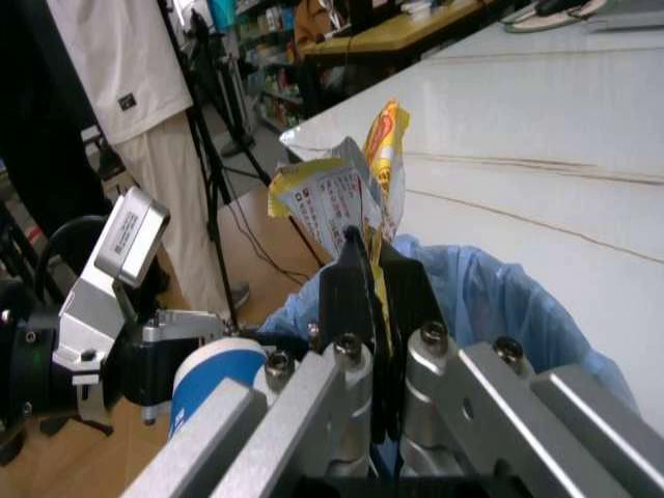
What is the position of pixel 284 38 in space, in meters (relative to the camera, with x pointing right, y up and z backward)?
(-0.395, 1.482, -3.110)

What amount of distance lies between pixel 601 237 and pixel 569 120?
0.197 meters

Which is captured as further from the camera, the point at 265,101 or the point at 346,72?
the point at 265,101

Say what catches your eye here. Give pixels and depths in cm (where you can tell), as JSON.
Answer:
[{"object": "wrapper", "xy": [348, 188], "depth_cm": 13.7}, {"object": "blue bag", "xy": [497, 301]}]

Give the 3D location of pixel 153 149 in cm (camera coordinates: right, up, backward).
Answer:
(-57.7, 25.2, -110.7)

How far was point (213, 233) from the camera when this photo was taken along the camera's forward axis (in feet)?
4.434

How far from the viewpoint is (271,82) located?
361.5 centimetres

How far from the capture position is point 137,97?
1042mm

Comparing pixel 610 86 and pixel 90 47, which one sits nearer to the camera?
pixel 610 86

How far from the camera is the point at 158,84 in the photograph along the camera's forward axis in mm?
1056

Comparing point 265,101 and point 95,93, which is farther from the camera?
point 265,101

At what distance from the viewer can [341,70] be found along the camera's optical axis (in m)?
2.184

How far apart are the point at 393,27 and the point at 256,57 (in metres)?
2.848

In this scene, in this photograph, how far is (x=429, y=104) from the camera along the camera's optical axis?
2.002 feet

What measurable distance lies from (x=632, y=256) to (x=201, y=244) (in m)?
1.273

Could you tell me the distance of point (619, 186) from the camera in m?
0.300

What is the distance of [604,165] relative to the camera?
0.327 m

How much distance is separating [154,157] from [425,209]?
1.033 metres
